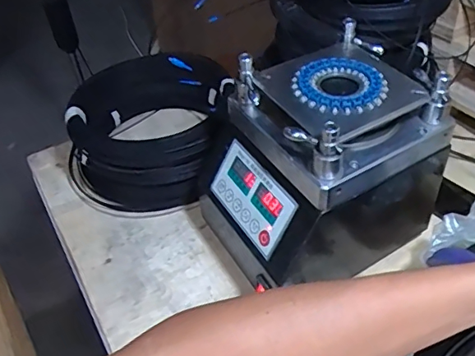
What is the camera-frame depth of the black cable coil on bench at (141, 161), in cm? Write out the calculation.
Edges: (64, 115), (224, 115)
Actual span parallel to the image plane ≈ 28.8 cm
Span in the image = 224 - 64 = 160 px
Focal length ≈ 490 px
Depth = focal length × actual span / span in the image = 490 × 28.8 / 160 = 88.2 cm
